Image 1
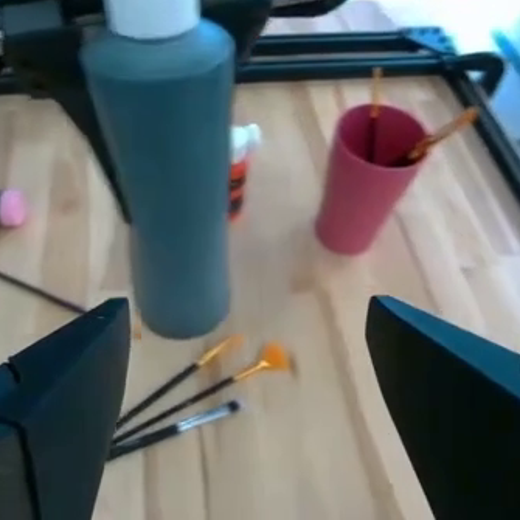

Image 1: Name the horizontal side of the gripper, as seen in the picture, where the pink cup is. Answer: Right
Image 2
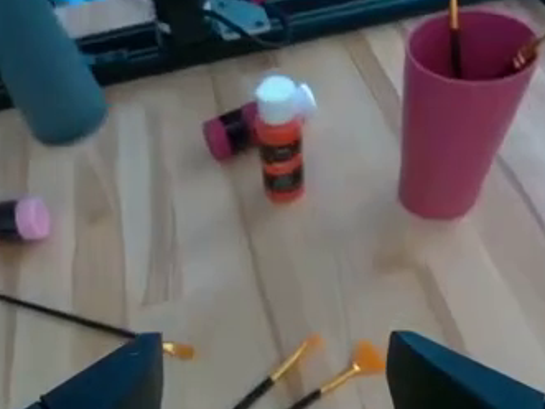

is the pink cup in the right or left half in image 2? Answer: Right
